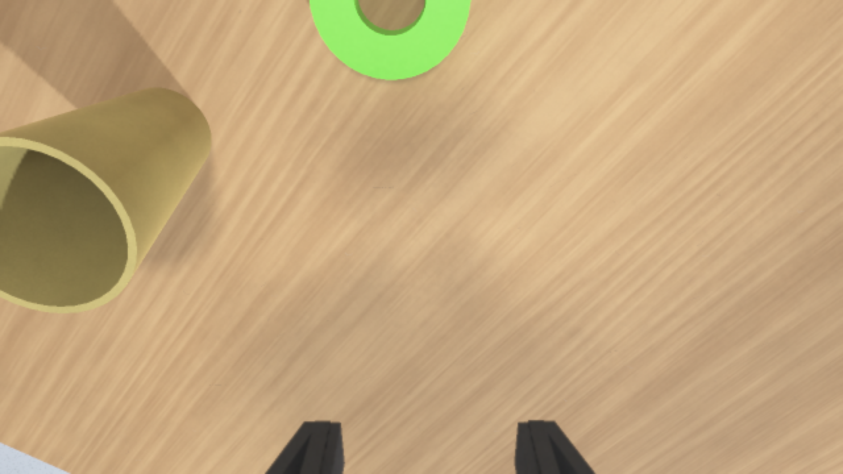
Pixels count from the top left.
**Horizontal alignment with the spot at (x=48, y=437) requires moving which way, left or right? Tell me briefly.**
Left, judging by the image.

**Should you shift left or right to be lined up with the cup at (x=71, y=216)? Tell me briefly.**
Hmm, left.

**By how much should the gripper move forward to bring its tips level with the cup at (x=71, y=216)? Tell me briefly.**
The cup at (x=71, y=216) is 15.8cm ahead.

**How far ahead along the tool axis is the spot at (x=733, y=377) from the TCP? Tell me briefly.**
Still 23.2cm.

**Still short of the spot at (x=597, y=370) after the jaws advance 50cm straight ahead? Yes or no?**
No.

